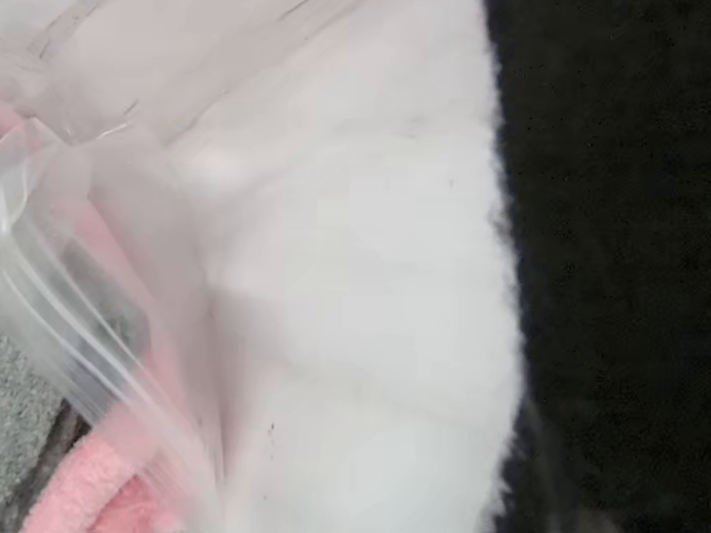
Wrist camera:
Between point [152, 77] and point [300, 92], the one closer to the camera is point [300, 92].
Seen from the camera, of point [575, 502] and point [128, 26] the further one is point [128, 26].
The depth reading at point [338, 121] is 25.7cm.
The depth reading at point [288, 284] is 26.3cm.
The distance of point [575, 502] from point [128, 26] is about 34.4cm.
